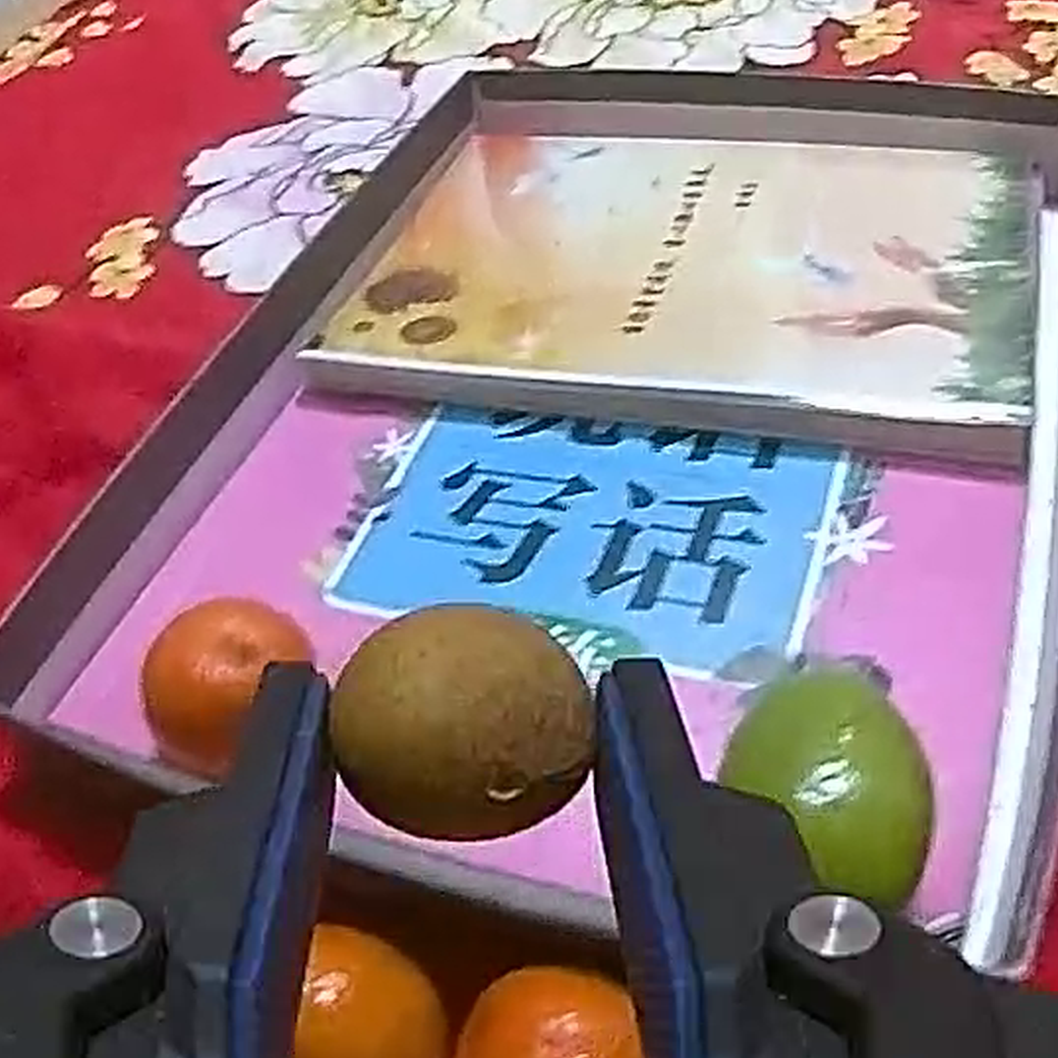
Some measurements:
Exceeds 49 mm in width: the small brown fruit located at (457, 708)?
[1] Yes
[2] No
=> 2
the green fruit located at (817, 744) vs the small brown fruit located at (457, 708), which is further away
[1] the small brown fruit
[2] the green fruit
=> 2
